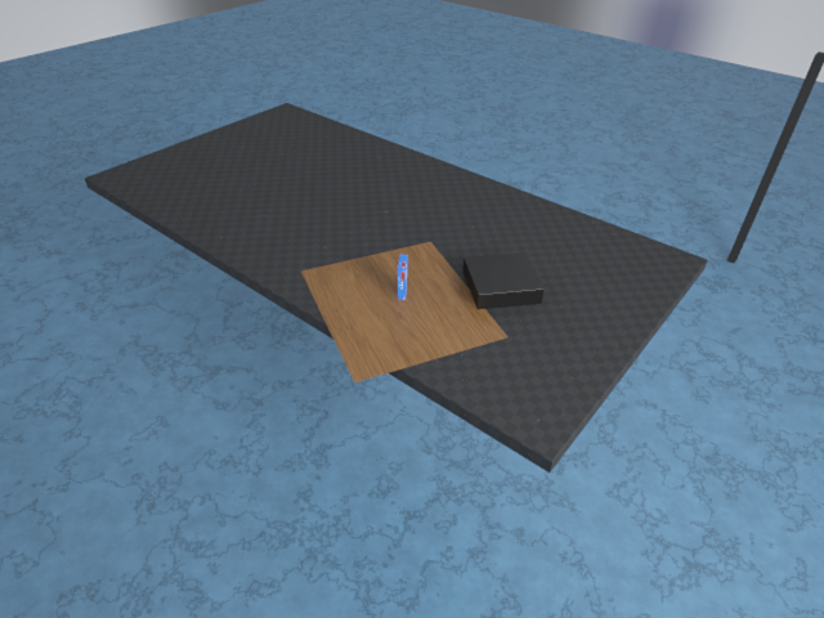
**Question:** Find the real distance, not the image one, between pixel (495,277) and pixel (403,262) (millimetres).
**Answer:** 178

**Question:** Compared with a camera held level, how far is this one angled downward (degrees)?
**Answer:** 40

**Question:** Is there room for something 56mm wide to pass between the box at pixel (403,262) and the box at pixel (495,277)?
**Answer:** yes

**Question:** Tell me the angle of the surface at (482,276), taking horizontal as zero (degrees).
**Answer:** 0

